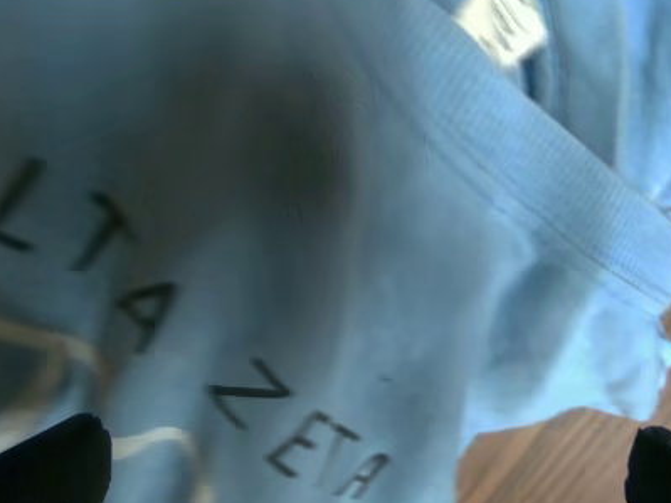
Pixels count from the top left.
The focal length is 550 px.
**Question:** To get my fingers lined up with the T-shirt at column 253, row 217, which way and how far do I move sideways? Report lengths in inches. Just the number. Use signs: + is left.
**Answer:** 0.9

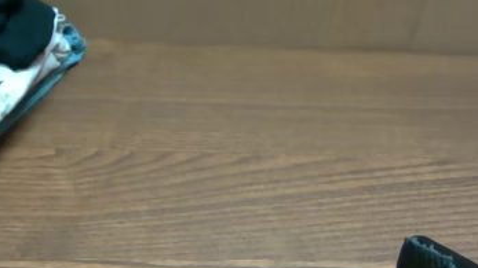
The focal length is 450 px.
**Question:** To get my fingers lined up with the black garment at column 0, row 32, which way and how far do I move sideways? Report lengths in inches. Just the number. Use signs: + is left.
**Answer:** 6.5

